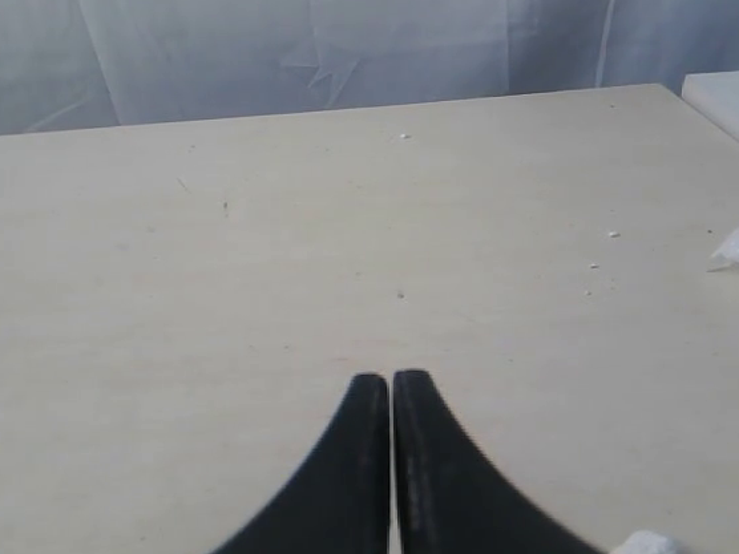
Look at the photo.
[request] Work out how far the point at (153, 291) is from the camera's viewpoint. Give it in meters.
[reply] In camera coordinates, the point at (153, 291) has a depth of 0.435 m.
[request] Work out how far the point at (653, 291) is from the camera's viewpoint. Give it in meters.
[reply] In camera coordinates, the point at (653, 291) has a depth of 0.405 m.
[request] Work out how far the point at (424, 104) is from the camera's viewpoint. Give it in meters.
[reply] In camera coordinates, the point at (424, 104) has a depth of 0.663 m.
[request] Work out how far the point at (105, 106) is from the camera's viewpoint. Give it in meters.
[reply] In camera coordinates, the point at (105, 106) has a depth of 0.793 m.
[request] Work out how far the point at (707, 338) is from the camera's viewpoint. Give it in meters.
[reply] In camera coordinates, the point at (707, 338) has a depth of 0.371 m.
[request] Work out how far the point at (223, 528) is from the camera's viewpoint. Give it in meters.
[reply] In camera coordinates, the point at (223, 528) has a depth of 0.296 m.
